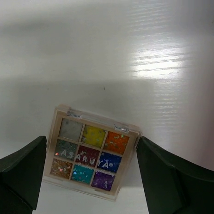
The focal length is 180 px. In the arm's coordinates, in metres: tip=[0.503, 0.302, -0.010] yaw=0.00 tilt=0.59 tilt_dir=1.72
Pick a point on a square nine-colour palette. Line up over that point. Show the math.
Square nine-colour palette: at (89, 152)
Spot straight below the gripper: (91, 139)
Offset right in the picture ≈ -0.001 m
Offset up in the picture ≈ -0.008 m
Picture right, in the arm's axes = (cos(yaw), sin(yaw)) = (cos(0.00), sin(0.00)) = (1.000, 0.000)
Picture up, in the arm's axes = (-sin(yaw), cos(yaw)) = (0.000, 1.000)
Move = offset right × picture right + offset up × picture up = -0.001 × (1.000, 0.000) + (-0.008) × (0.000, 1.000) = (-0.001, -0.008) m
Goal = tip + move = (0.503, 0.302) + (-0.001, -0.008) = (0.502, 0.294) m
Distance to move = √((-0.001)² + (-0.008)²) = 0.008 m
Already lined up (within 0.02 m)? 0.008 < 0.02, so yes
